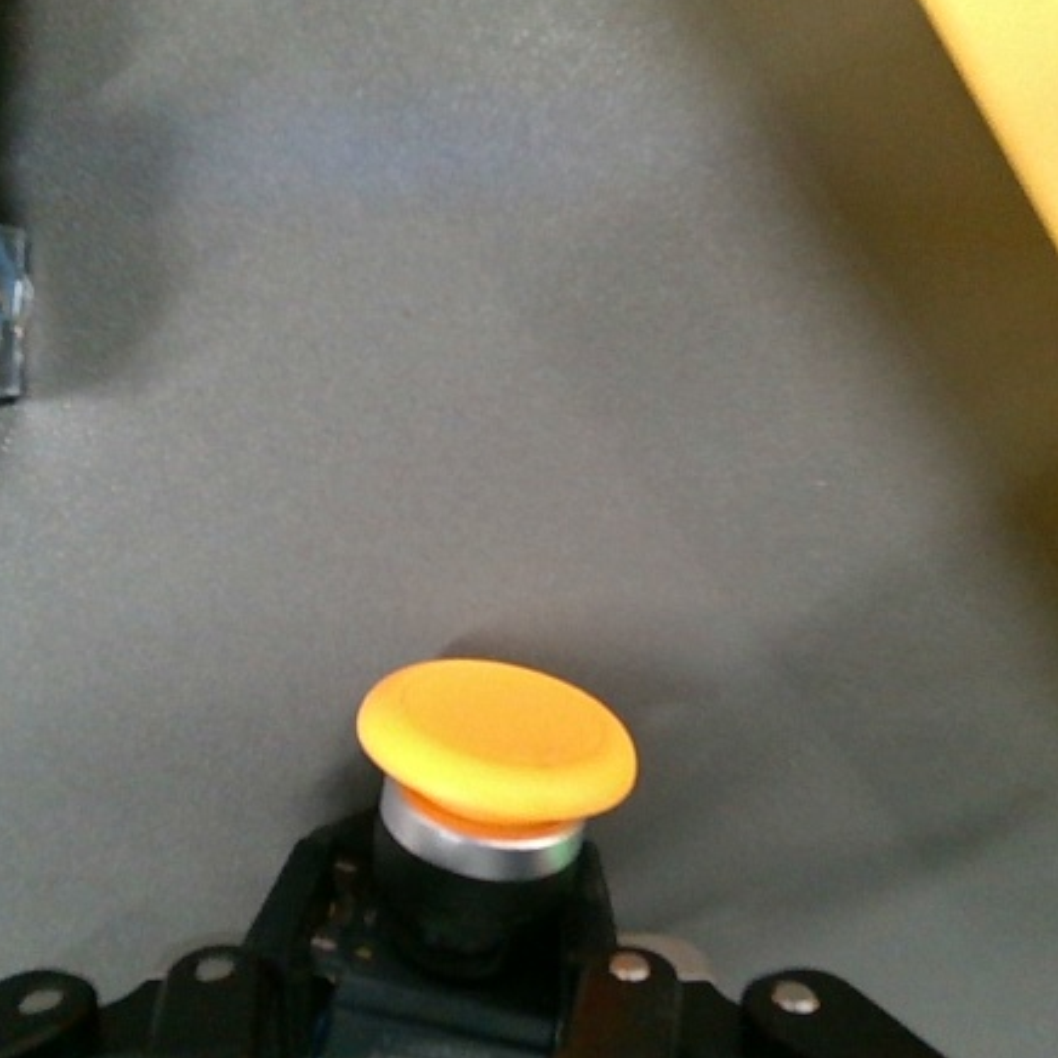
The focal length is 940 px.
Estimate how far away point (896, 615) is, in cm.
14.9
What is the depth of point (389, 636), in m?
0.147
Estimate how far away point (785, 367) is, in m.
0.139
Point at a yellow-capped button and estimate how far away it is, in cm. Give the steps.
Position in the image: (498, 743)
Edge pixels: (362, 743), (632, 743)
Size in the image = 632 - 362 = 270 px
Actual size ≈ 3.7 cm
Depth = focal length × actual size / size in the image = 940 × 3.7 / 270 = 12.9 cm
